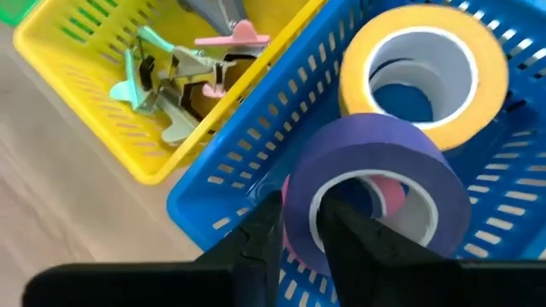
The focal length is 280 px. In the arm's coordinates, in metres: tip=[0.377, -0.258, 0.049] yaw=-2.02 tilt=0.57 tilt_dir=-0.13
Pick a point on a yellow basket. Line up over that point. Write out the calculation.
Yellow basket: pixel (103, 128)
Where the gripper would land: (304, 200)
Gap right in the image ≈ -0.089 m
Gap up in the image ≈ 0.032 m
Image right, in the arm's axes = (cos(yaw), sin(yaw)) = (cos(-2.02), sin(-2.02)) = (-0.434, -0.901)
Image up, in the arm's axes = (-sin(yaw), cos(yaw)) = (0.901, -0.434)
Move = gap right * image right + gap up * image up = -0.089 * (-0.434, -0.901) + 0.032 * (0.901, -0.434) = (0.067, 0.066) m
Goal = tip + move = (0.377, -0.258) + (0.067, 0.066) = (0.444, -0.192) m
Distance to move = sqrt(0.067^2 + 0.066^2) = 0.094 m
Already lined up (within 0.02 m)? 0.094 >= 0.02, so no
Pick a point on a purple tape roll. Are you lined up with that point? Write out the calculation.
Purple tape roll: pixel (385, 162)
Where the gripper would land: (304, 200)
Gap right in the image ≈ 0.027 m
Gap up in the image ≈ 0.011 m
Image right, in the arm's axes = (cos(yaw), sin(yaw)) = (cos(-2.02), sin(-2.02)) = (-0.434, -0.901)
Image up, in the arm's axes = (-sin(yaw), cos(yaw)) = (0.901, -0.434)
Move = gap right * image right + gap up * image up = 0.027 * (-0.434, -0.901) + 0.011 * (0.901, -0.434) = (-0.002, -0.029) m
Goal = tip + move = (0.377, -0.258) + (-0.002, -0.029) = (0.375, -0.287) m
Distance to move = sqrt((-0.002)^2 + (-0.029)^2) = 0.029 m
Lined up (within 0.02 m)? 0.029 >= 0.02, so no
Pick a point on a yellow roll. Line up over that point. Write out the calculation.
Yellow roll: pixel (409, 59)
Where the gripper would land: (304, 200)
Gap right in the image ≈ 0.046 m
Gap up in the image ≈ 0.060 m
Image right, in the arm's axes = (cos(yaw), sin(yaw)) = (cos(-2.02), sin(-2.02)) = (-0.434, -0.901)
Image up, in the arm's axes = (-sin(yaw), cos(yaw)) = (0.901, -0.434)
Move = gap right * image right + gap up * image up = 0.046 * (-0.434, -0.901) + 0.060 * (0.901, -0.434) = (0.034, -0.067) m
Goal = tip + move = (0.377, -0.258) + (0.034, -0.067) = (0.411, -0.325) m
Distance to move = sqrt(0.034^2 + (-0.067)^2) = 0.075 m
Already lined up (within 0.02 m)? 0.075 >= 0.02, so no
